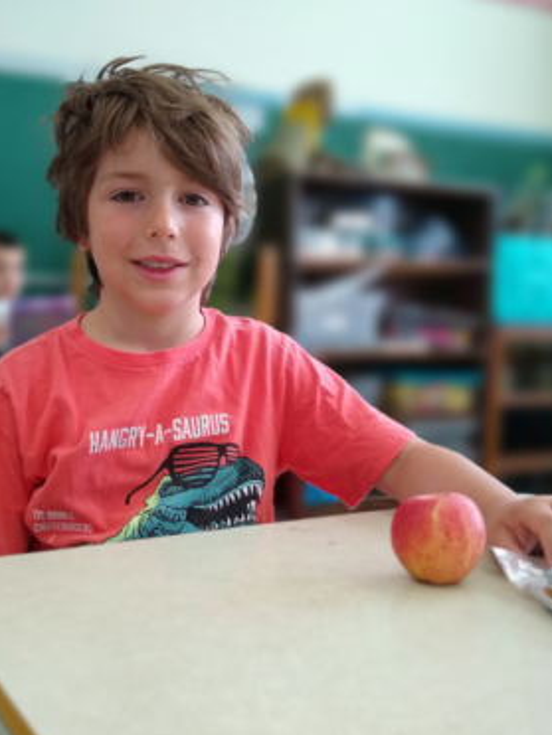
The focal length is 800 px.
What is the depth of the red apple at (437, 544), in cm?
52.0
